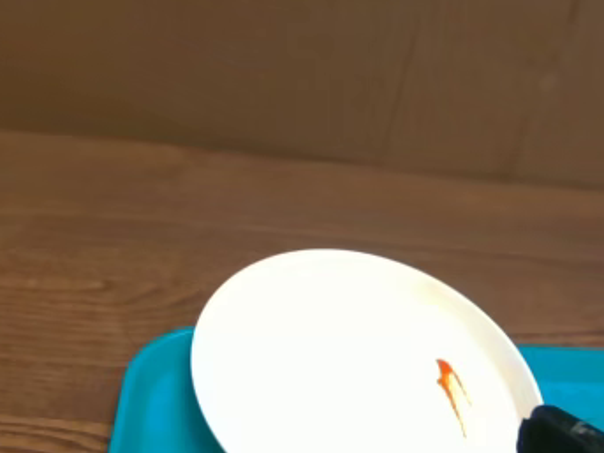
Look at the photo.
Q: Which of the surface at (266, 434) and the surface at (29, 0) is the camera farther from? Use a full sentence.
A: Of the surface at (266, 434) and the surface at (29, 0), the one with the larger depth is the surface at (29, 0).
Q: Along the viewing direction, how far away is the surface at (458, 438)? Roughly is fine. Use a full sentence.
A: The surface at (458, 438) has a depth from the camera of 31 centimetres.
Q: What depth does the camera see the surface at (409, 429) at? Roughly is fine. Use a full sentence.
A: The surface at (409, 429) sits 31 centimetres from the camera.
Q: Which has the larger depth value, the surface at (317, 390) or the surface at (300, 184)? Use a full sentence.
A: Of the surface at (317, 390) and the surface at (300, 184), the one sitting further away is the surface at (300, 184).
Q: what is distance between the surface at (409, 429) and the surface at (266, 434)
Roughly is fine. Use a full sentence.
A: The distance from the surface at (409, 429) to the surface at (266, 434) is 8 centimetres.
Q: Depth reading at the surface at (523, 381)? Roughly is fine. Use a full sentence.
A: From where the picture was taken, the surface at (523, 381) is about 32 centimetres away.
